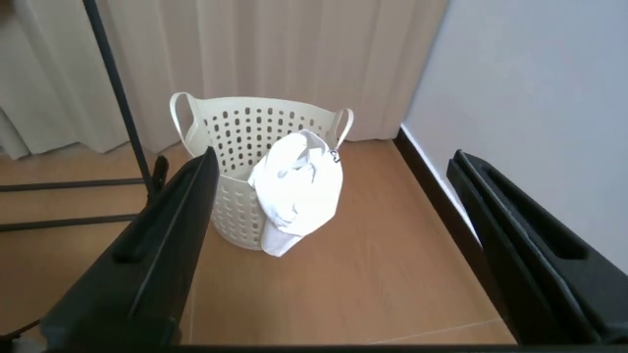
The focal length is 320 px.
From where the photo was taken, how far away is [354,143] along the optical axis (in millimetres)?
1463

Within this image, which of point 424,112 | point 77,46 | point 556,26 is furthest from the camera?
point 424,112

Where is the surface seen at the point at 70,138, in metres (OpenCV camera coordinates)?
(-0.888, -0.148, 1.133)

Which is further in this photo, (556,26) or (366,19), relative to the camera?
(366,19)

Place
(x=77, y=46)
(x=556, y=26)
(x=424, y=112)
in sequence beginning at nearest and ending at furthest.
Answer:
1. (x=556, y=26)
2. (x=77, y=46)
3. (x=424, y=112)

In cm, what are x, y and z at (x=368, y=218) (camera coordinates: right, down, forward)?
(20.0, 14.0, 111.9)

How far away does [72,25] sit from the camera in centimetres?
89.6

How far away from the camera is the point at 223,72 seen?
1.071 m

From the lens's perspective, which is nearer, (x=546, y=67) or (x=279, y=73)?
(x=546, y=67)

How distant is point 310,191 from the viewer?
705 mm

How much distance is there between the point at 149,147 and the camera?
3.875 ft

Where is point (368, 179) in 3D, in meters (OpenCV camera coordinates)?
(0.228, 0.004, 1.277)

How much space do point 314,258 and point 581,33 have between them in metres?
0.862

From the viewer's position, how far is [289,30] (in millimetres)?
1014

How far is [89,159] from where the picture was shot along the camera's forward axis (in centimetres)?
116.6

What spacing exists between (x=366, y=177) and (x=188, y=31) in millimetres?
818

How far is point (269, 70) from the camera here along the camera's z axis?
1.089m

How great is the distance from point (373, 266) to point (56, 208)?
1026 mm

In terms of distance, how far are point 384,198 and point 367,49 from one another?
1.806 feet

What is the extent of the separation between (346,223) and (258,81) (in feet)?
1.921

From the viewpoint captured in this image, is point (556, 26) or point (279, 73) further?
point (279, 73)

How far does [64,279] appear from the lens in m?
0.829

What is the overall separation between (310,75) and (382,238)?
633mm
